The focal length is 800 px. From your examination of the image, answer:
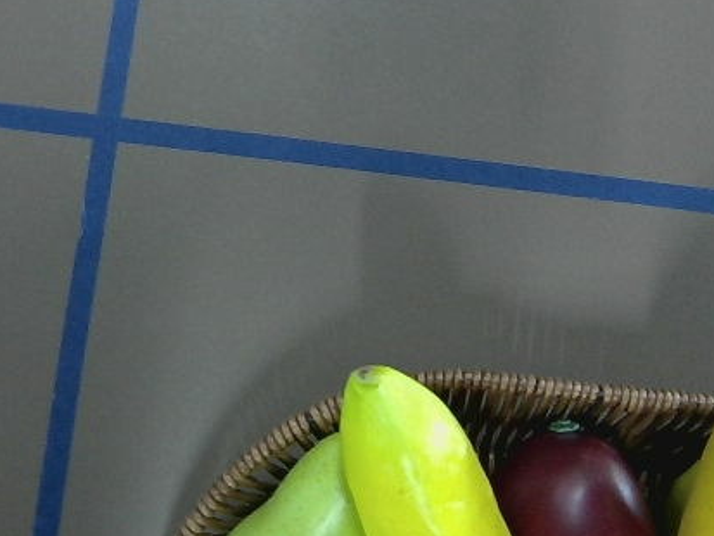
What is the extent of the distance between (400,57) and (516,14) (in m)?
0.052

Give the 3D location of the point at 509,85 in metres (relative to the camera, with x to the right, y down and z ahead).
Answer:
(0.063, -0.076, 0.329)

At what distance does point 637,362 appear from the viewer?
1.100ft

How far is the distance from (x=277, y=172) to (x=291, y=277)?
0.043 metres

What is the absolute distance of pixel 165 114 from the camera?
0.319m

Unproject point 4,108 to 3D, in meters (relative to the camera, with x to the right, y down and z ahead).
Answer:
(-0.143, -0.065, 0.313)

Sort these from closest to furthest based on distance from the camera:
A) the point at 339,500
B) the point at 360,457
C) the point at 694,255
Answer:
the point at 360,457, the point at 339,500, the point at 694,255

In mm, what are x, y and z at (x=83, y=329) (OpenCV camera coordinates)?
(-109, 25, 318)

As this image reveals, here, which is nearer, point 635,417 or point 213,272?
point 635,417

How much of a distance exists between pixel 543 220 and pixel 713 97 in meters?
0.089

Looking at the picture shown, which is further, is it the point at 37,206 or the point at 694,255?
the point at 694,255

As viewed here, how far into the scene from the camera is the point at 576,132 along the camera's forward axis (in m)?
0.332

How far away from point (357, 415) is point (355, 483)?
0.88 inches

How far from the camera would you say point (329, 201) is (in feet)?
1.065

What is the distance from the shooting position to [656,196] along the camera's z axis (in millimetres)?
335

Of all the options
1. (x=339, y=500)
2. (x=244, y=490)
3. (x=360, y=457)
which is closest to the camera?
(x=360, y=457)

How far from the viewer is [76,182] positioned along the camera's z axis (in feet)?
1.039

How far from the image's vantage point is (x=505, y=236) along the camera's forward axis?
1.083 ft

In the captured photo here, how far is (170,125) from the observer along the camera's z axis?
0.319 m

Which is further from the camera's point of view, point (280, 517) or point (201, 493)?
point (201, 493)

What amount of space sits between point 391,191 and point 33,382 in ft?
0.534

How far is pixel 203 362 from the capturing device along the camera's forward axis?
0.322 metres

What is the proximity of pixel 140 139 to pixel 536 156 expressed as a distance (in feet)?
0.534
